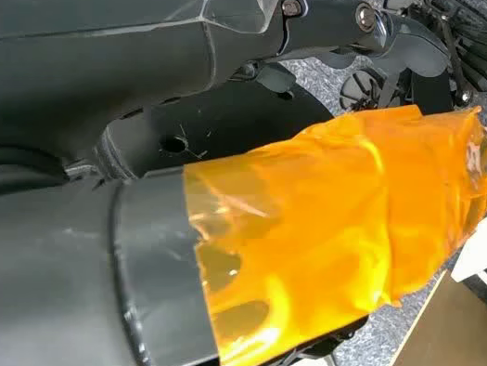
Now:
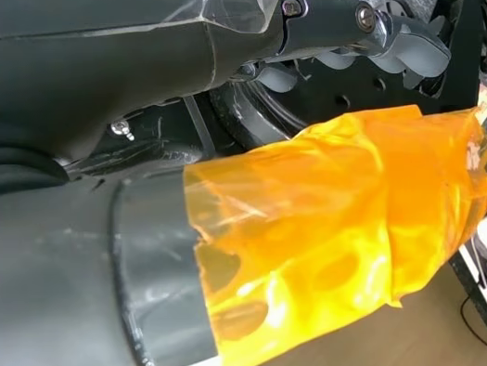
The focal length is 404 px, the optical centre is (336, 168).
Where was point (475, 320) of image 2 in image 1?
out of view
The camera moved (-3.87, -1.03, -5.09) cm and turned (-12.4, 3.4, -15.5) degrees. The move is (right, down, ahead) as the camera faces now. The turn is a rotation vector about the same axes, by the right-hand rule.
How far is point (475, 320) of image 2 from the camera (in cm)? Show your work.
Same point in image 1: out of view, so can't triangulate
Depth by eye ≈ 85.3 cm
